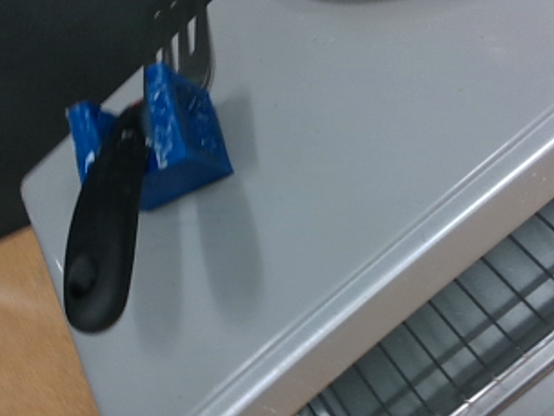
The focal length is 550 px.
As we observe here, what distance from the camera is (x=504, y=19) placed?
8.26 inches

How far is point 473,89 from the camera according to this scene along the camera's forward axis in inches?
8.08

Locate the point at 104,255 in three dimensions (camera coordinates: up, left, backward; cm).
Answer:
(-1.5, 5.4, -17.6)

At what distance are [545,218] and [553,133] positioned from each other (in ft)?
0.58

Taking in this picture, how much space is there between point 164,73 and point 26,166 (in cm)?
45.4

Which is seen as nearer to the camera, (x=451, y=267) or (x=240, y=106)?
(x=451, y=267)

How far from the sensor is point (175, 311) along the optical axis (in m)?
0.23

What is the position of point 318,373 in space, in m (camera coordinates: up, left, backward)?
(-0.062, -0.016, -0.208)

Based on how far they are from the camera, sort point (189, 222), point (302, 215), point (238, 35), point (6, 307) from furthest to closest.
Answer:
point (6, 307), point (238, 35), point (189, 222), point (302, 215)

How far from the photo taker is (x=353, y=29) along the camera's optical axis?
0.796 feet

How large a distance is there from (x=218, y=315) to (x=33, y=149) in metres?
0.45

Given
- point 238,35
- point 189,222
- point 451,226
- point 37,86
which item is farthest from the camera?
point 37,86

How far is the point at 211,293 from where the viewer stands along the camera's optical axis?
0.23 metres

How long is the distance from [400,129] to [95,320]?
129 millimetres

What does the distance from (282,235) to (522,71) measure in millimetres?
107

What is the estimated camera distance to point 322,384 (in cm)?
21.2

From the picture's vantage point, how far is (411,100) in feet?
0.71

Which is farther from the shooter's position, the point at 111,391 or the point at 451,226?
the point at 111,391

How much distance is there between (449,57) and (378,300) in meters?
0.10

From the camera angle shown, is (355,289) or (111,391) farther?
(111,391)

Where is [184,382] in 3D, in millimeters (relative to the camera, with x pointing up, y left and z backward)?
(-69, 36, -220)

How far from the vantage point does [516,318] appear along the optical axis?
32.8 centimetres

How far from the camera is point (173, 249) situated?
24.6 centimetres
